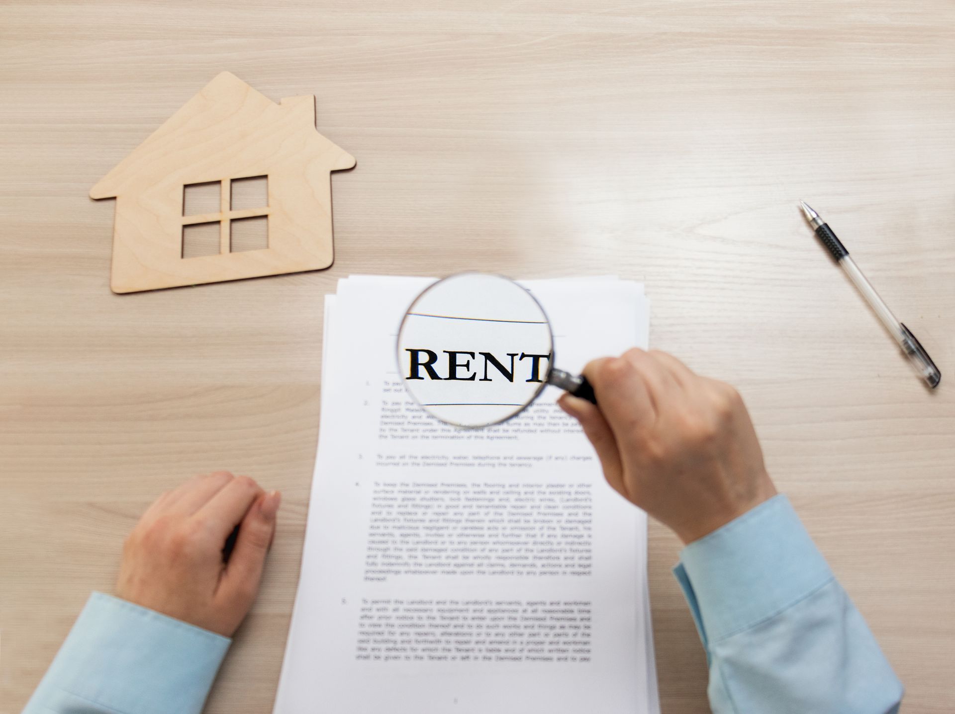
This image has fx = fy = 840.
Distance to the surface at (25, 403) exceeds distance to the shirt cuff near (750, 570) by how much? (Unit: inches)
Roughly 4.5in.
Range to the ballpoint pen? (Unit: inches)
Roughly 22.2in.
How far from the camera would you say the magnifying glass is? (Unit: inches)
Roughly 19.1in.
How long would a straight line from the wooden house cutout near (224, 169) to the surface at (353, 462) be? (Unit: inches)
Roughly 9.5in.
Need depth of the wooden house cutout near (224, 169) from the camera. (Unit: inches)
Roughly 24.2in.
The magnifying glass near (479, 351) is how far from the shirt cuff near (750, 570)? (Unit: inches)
Roughly 7.5in.
